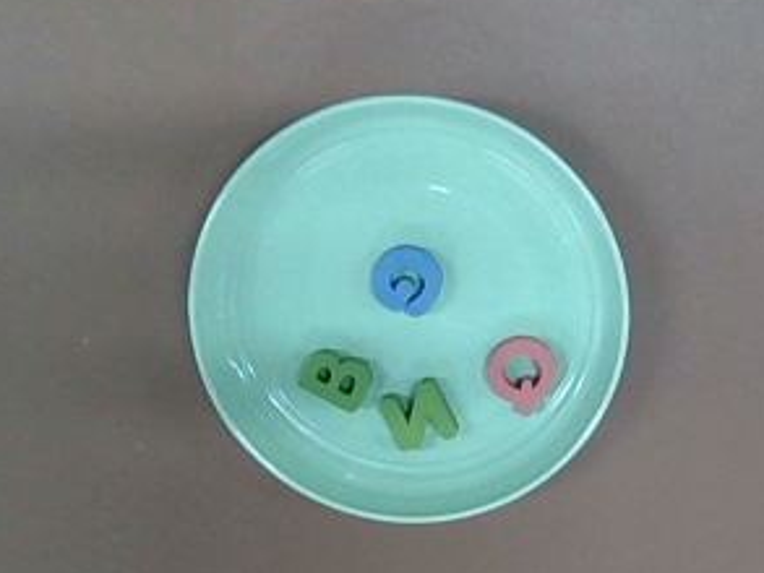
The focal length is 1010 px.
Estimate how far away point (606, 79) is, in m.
0.449
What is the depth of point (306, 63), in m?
0.445
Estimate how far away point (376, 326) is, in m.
0.479
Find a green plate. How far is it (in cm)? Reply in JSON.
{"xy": [295, 300], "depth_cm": 47.4}
